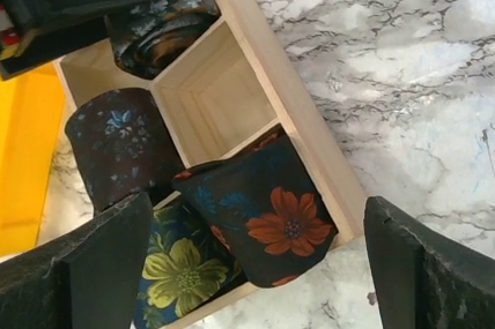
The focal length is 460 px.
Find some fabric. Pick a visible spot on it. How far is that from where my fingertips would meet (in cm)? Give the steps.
Where the fingertips would meet: pixel (255, 208), depth ~ 14.9 cm
Fabric: pixel (258, 197), depth ~ 23.0 cm
Ahead = object depth - fingertip depth = 23.0 - 14.9 = 8.1 cm
Right of the fingertips ~ -0.2 cm
Down from the fingertips ~ 0.5 cm
Straight-line distance = sqrt(ahead**2 + right**2 + down**2) = sqrt(8.1**2 + (-0.2)**2 + 0.5**2) = 8.1 cm
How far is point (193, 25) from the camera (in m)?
0.281
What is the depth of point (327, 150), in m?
0.280
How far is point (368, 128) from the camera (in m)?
0.292
